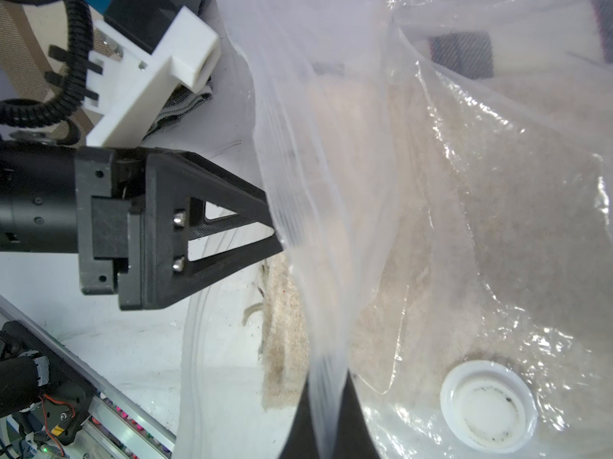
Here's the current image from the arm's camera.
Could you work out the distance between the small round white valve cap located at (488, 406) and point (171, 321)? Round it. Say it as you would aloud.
Thirty-two centimetres.

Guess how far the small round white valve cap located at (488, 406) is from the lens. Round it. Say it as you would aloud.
Seventeen centimetres.

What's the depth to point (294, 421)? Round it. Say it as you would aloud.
Seven centimetres.

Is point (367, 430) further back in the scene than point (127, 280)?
No.

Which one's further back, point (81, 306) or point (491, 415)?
Point (81, 306).

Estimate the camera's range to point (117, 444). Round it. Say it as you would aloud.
Thirty-three centimetres.

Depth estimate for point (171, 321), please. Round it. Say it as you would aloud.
Thirty-two centimetres.

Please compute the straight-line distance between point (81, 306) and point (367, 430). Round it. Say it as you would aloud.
Forty-five centimetres.

